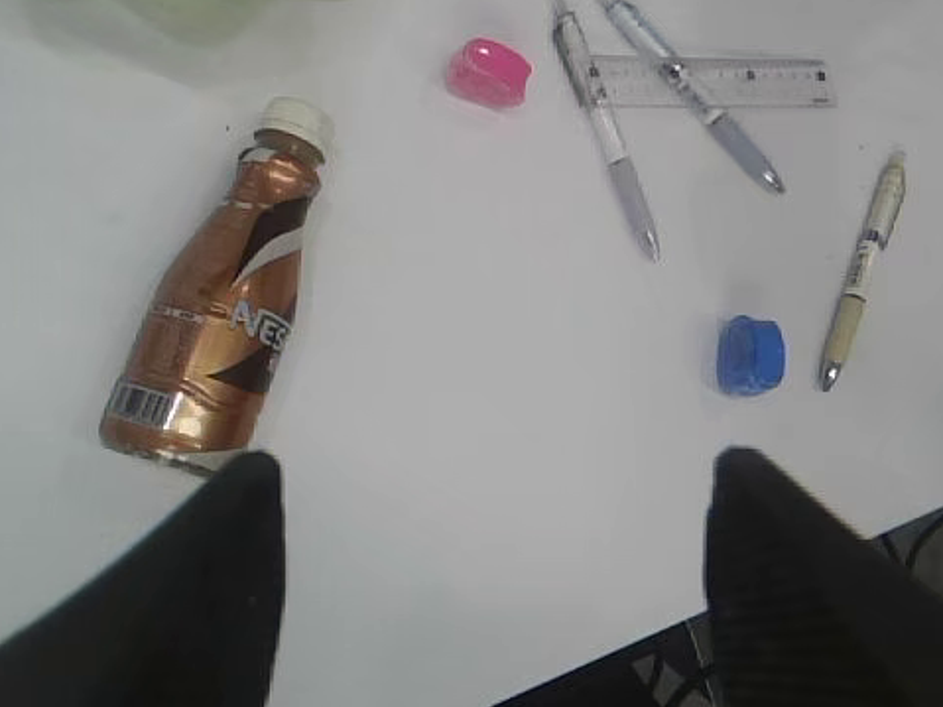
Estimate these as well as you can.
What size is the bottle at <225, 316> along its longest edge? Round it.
approx. 15 cm
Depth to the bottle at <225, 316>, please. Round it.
approx. 39 cm
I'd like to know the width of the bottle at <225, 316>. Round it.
approx. 5 cm
